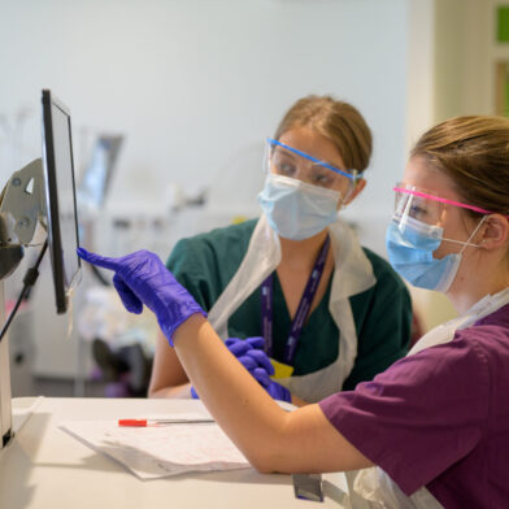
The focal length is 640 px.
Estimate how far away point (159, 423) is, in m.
1.134
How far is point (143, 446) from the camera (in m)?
1.022
